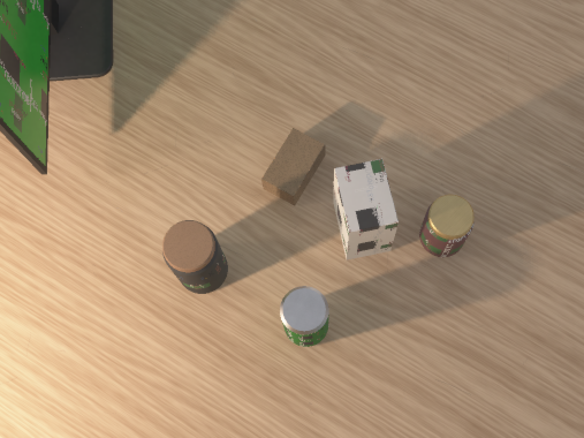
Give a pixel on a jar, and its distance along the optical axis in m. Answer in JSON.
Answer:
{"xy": [195, 256], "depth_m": 1.128}

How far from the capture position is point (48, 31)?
1.307 m

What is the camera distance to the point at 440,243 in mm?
1194

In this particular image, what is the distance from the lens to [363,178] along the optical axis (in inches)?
45.03

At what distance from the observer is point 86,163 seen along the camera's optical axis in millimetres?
1333

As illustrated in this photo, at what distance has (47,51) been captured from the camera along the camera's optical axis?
50.86 inches

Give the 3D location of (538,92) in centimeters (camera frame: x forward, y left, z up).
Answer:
(133.6, -39.4, 20.2)

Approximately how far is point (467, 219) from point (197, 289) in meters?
0.401

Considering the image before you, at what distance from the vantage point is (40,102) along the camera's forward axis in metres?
1.239

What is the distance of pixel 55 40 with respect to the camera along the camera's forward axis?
138.8cm

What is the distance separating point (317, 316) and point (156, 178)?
0.372 meters

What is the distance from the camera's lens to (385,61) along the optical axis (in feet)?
4.472

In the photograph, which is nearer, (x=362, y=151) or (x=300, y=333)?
(x=300, y=333)

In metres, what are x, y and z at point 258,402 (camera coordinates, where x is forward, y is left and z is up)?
(1.215, 0.048, -0.265)

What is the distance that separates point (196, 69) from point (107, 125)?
0.170 metres

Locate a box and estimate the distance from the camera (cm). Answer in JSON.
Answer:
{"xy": [294, 166], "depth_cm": 126.6}

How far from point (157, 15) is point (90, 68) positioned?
0.478 ft

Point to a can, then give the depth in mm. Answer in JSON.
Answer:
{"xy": [304, 316], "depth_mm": 1125}
